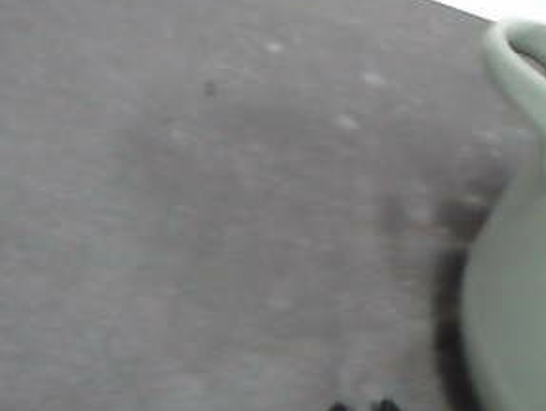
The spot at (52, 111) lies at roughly 0.400 meters from the camera.
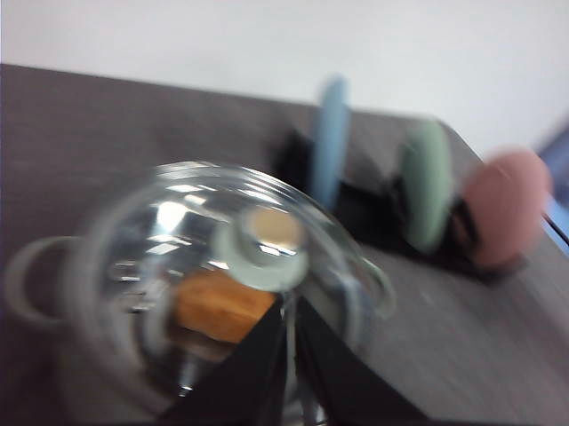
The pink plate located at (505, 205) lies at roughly 0.577 meters from the camera.
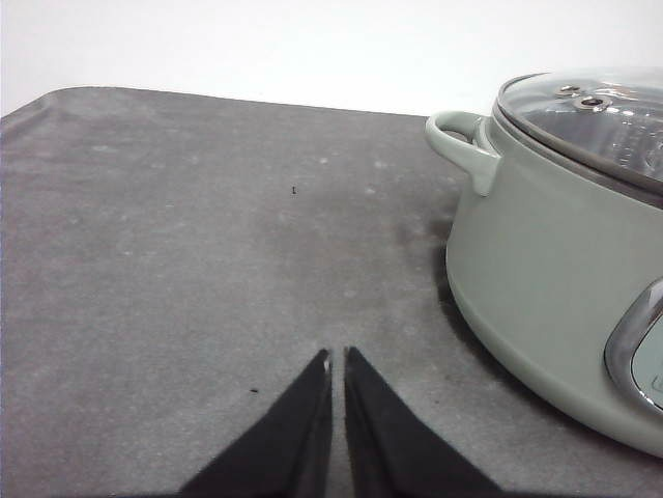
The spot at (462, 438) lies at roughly 0.244 meters from the camera.
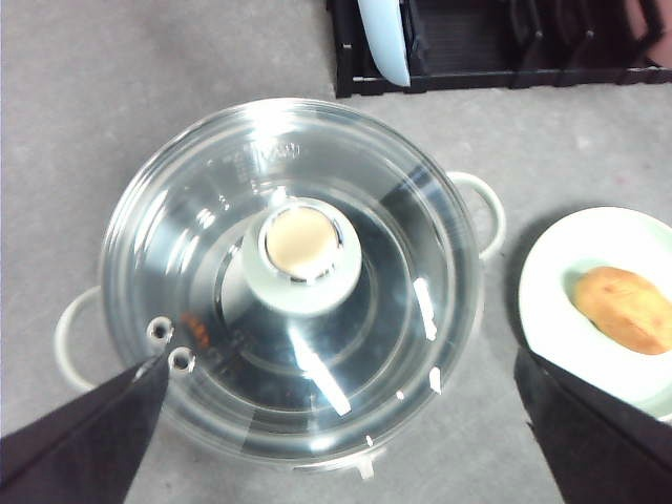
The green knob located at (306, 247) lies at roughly 0.257 meters from the camera.
